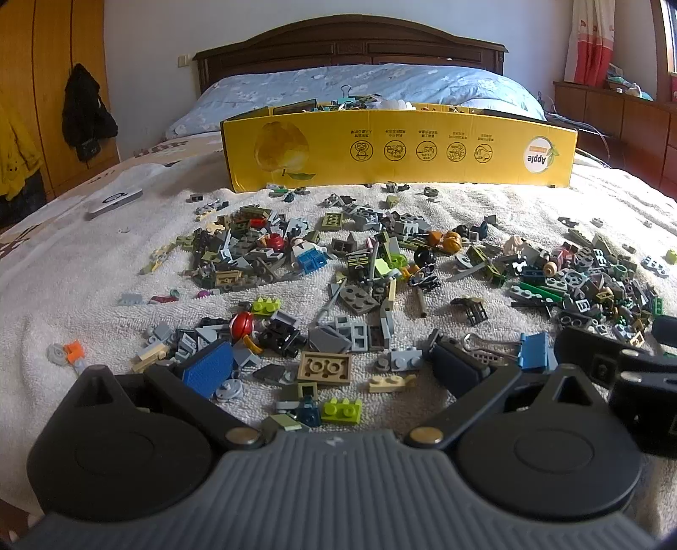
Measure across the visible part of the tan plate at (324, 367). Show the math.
Real span ≈ 2.4 cm
Edge pixels: (299, 367), (351, 370)
Apparent span = √((351 − 299)² + (370 − 367)²) = 52 px
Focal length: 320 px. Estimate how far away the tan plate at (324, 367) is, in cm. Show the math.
Distance = focal length × real span / apparent span = 320 × 2.4 / 52 = 14.8 cm
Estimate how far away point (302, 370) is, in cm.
14.0
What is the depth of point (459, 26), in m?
1.561
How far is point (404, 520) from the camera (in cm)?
3.7
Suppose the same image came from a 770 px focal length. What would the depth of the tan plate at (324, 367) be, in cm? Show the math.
Distance = focal length × real span / apparent span = 770 × 2.4 / 52 = 35.5 cm
